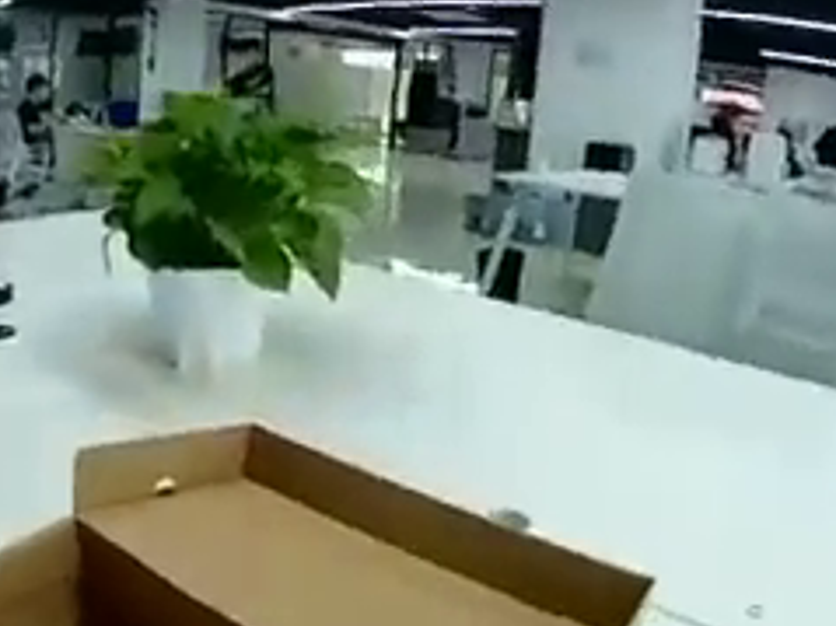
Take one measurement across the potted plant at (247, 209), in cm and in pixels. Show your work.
True size ≈ 25.9 cm
Opposite edges: (140, 262), (344, 162)
Size in the image = √((344 − 140)² + (262 − 162)²) = 227 px
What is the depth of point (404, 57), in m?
5.32
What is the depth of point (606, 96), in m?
5.06
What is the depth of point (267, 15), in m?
5.25
